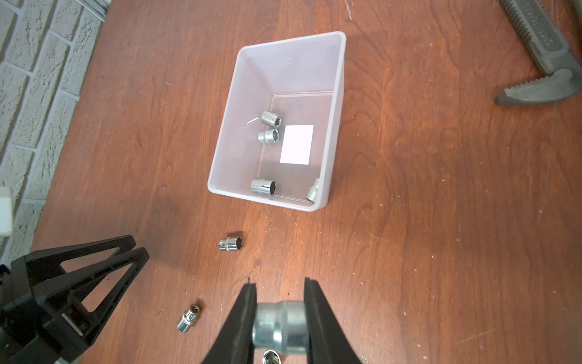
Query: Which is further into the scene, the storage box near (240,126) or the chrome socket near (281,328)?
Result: the storage box
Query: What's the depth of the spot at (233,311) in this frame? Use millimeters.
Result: 77mm
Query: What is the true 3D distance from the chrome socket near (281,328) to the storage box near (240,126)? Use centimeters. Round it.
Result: 19cm
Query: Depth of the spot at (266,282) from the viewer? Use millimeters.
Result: 228mm
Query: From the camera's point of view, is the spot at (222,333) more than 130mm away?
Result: nope
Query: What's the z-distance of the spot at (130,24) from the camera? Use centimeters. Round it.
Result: 50cm
